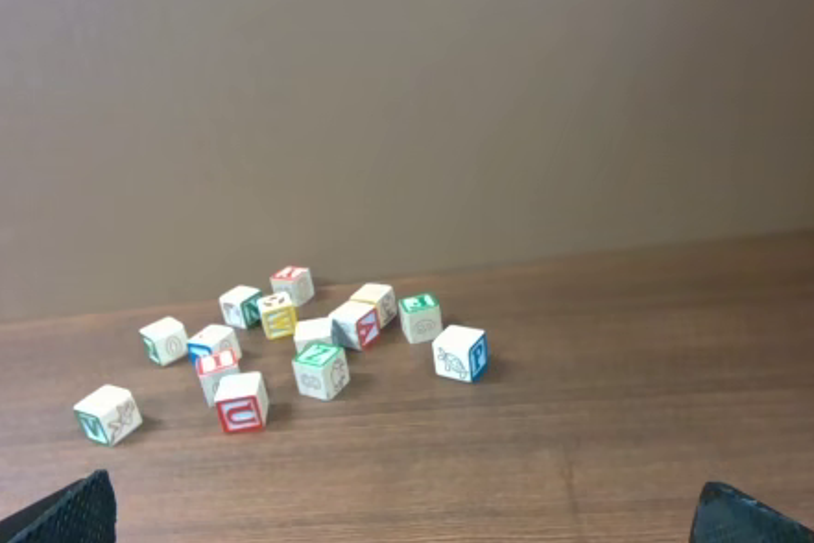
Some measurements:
Question: Distance from the jaw tips to the cubes @ (298,337) along the approach axis, in mm? Just the number.
Answer: 359

Question: What lateral correction lines the TCP up with the cubes @ (298,337), in mm? Just the number. Use signs: + is left.
Answer: 89

